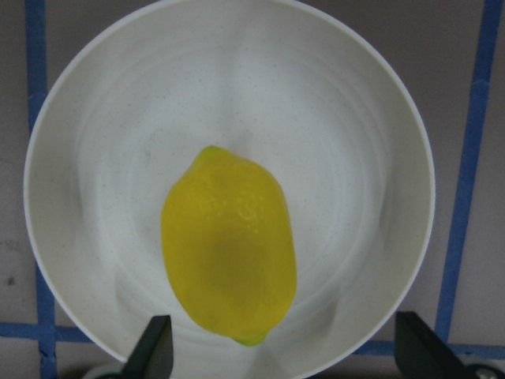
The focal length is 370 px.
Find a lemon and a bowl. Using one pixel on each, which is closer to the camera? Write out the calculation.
Lemon: at (226, 238), depth ~ 14.3 cm
Bowl: at (269, 80), depth ~ 18.9 cm
Depths: 14.3 < 18.9
Answer: lemon
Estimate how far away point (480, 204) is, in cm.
20.9
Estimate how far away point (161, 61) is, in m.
0.181
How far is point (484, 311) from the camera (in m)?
0.222
